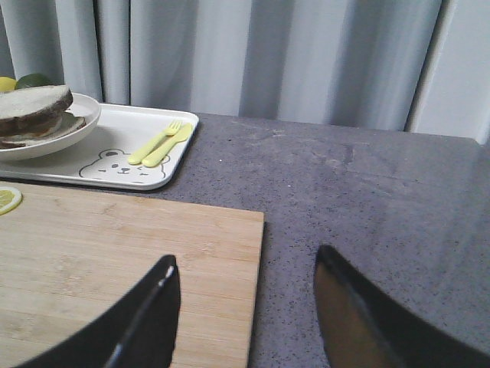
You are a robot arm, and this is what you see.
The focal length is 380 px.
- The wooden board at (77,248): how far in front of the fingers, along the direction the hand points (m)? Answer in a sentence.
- Along the tool axis, the wooden board sits beyond the tool tip by 0.217 m.
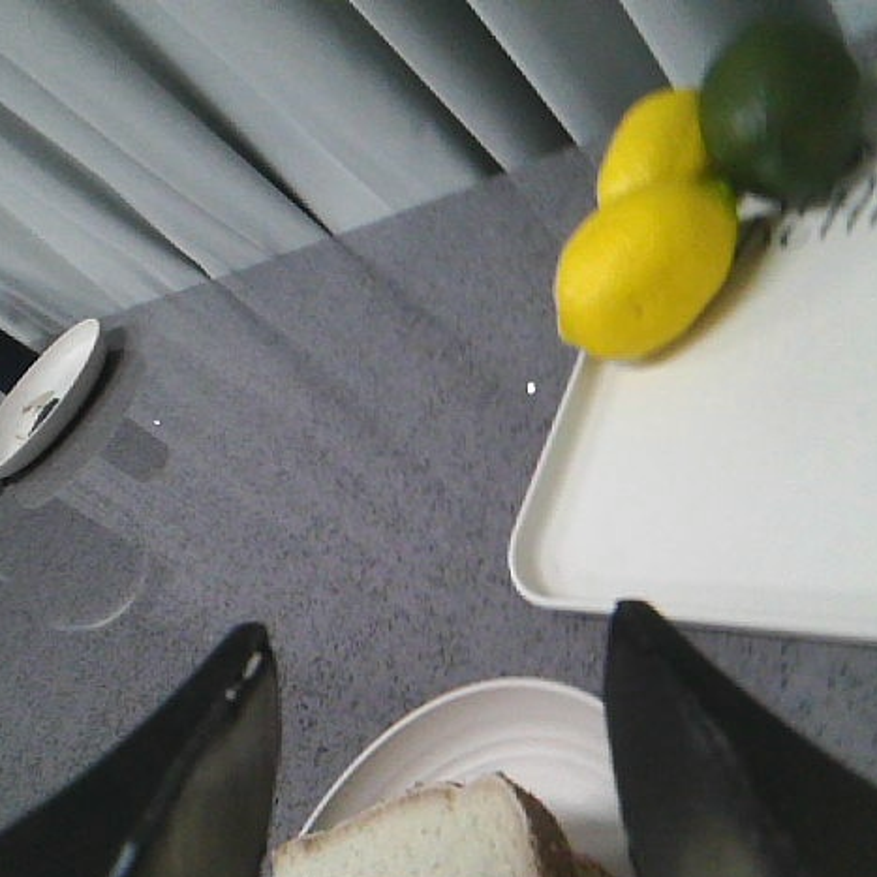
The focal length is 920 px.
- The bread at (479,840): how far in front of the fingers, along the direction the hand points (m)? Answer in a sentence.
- Along the tool axis, the bread at (479,840) sits beyond the tool tip by 0.109 m.
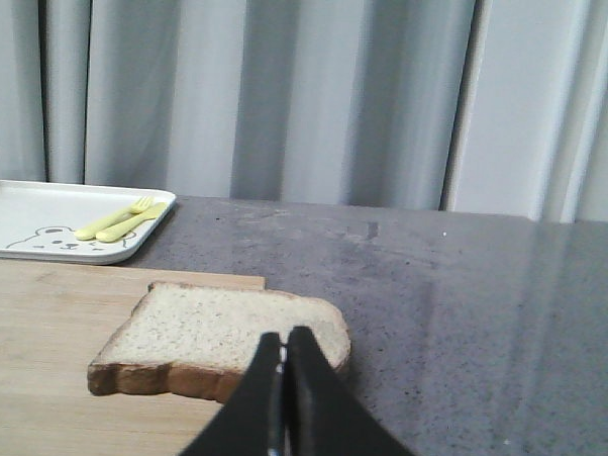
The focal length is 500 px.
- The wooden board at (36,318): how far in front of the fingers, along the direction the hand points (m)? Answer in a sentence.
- Along the tool axis, the wooden board sits beyond the tool tip by 0.191 m.
